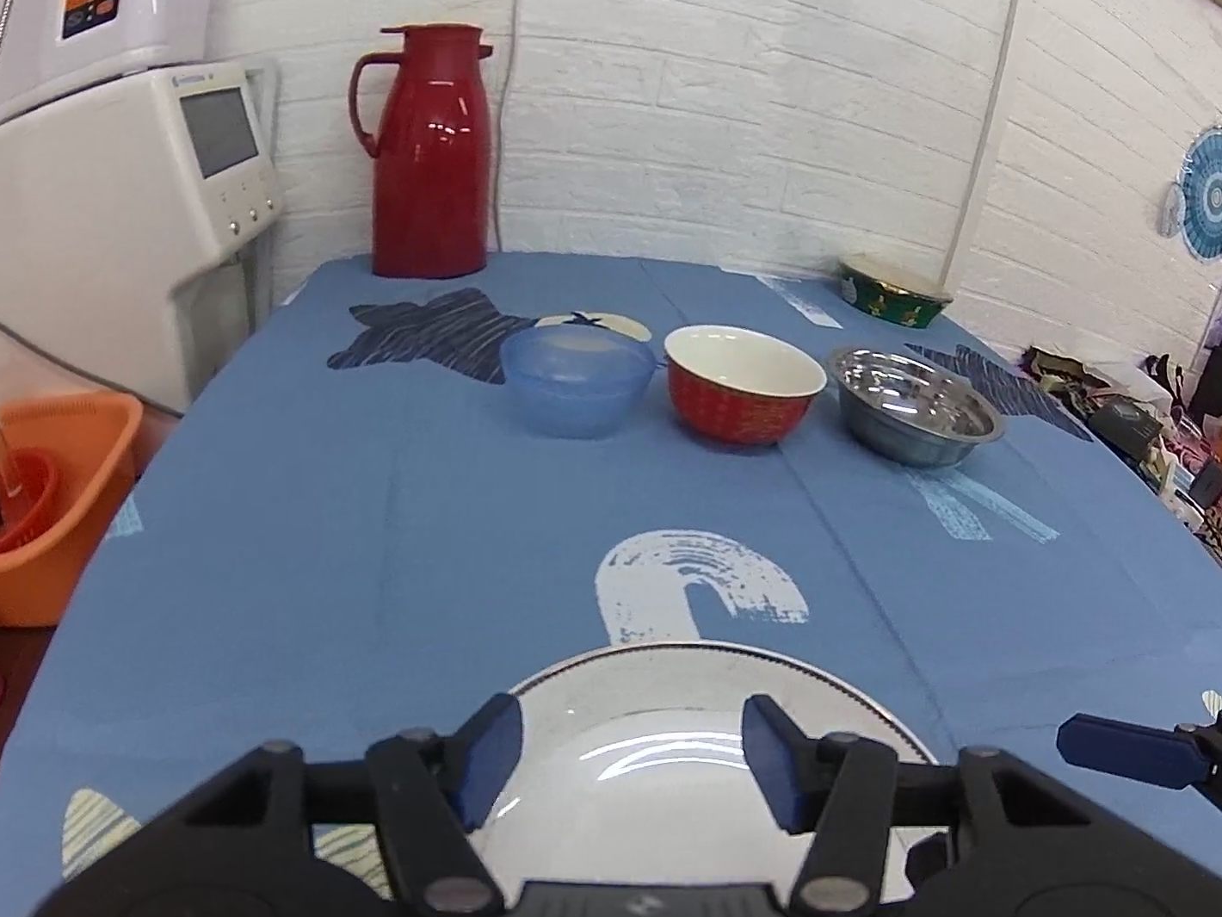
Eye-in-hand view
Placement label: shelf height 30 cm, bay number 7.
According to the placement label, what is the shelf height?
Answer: 30 cm
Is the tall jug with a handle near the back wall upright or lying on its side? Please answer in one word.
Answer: Upright
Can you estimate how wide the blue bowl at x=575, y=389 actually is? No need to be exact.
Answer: Approx. 4 inches.
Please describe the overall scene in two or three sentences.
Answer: A table covered with a patterned blue cloth stands against a white brick-textured wall. A row of three bowls, one blue, one red and white, and one metallic, sits in the middle, with a tall red jug and a green and gold container further back. A white plate lies in the foreground near the dark gripper fingers, and a white machine with a screen stands to the left.
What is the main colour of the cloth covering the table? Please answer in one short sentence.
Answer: The cloth is mainly blue.
